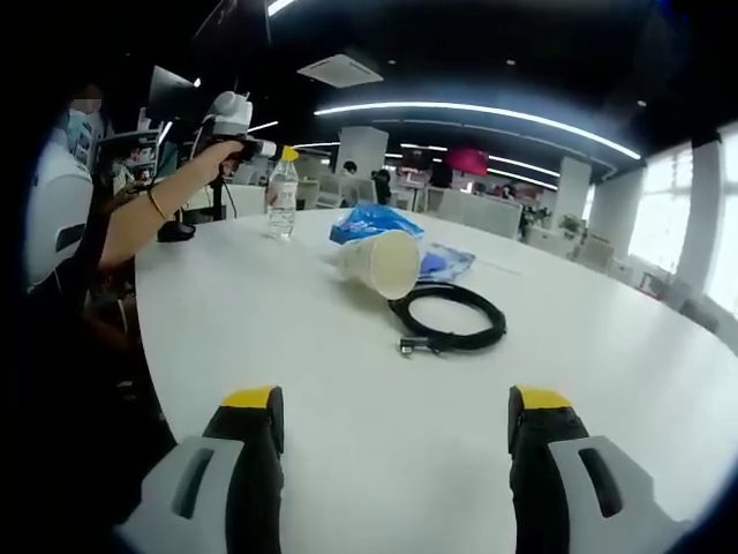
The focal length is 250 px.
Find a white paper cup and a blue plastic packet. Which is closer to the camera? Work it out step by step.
White paper cup: pixel (382, 262), depth ≈ 25.5 cm
Blue plastic packet: pixel (375, 224), depth ≈ 38.2 cm
Depths: 25.5 < 38.2
Closer: white paper cup
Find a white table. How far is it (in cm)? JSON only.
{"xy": [382, 450], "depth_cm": 11.9}
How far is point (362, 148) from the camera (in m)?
5.006
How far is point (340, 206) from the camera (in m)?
3.641
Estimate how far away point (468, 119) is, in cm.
404.4
